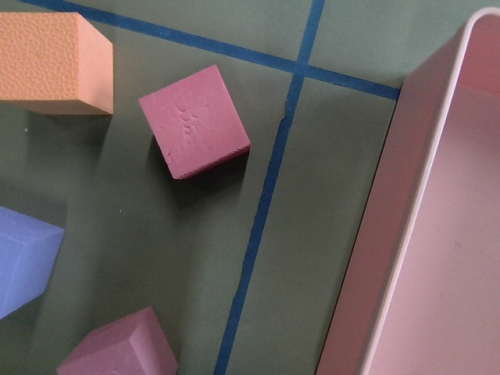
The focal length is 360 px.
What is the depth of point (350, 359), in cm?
23.5
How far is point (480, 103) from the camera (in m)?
0.30
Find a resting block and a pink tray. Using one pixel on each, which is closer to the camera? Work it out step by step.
Resting block: at (191, 115), depth ≈ 24.1 cm
Pink tray: at (417, 312), depth ≈ 30.6 cm
Compare the depths: 24.1 < 30.6
Closer: resting block
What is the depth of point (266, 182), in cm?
29.9
